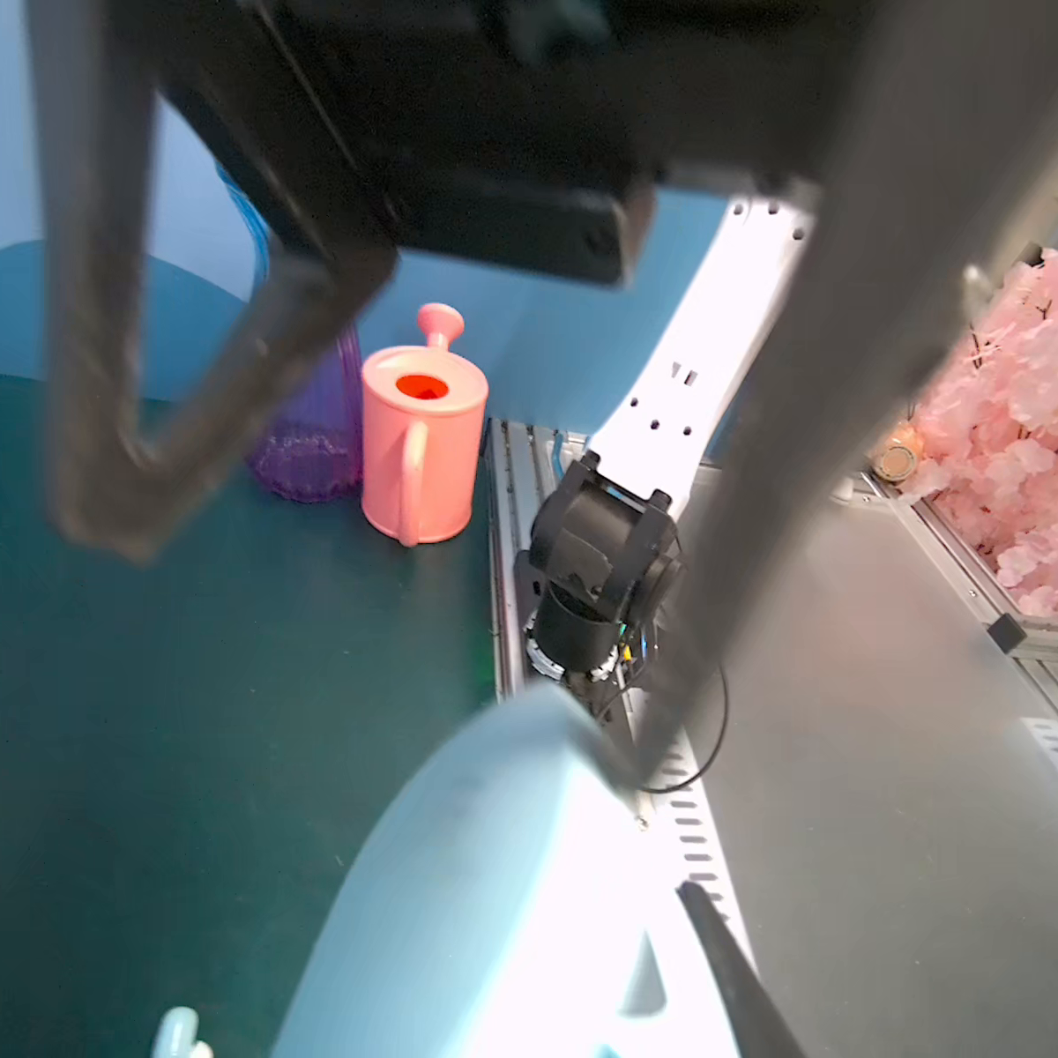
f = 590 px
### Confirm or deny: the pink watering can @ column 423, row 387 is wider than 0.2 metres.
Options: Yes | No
No

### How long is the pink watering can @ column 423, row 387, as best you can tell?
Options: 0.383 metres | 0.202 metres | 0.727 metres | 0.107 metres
0.202 metres

